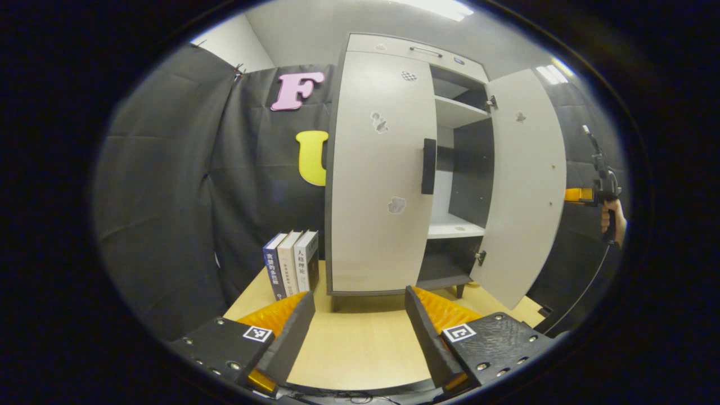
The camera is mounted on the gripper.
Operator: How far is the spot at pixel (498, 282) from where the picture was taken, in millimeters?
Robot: 370 millimeters.
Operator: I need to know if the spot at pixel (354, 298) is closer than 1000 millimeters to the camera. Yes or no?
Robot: Yes.
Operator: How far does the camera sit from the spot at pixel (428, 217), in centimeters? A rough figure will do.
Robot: 44 centimeters.
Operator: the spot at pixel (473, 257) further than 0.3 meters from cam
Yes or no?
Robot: Yes.
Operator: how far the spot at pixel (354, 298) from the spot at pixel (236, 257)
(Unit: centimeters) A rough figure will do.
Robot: 72 centimeters.
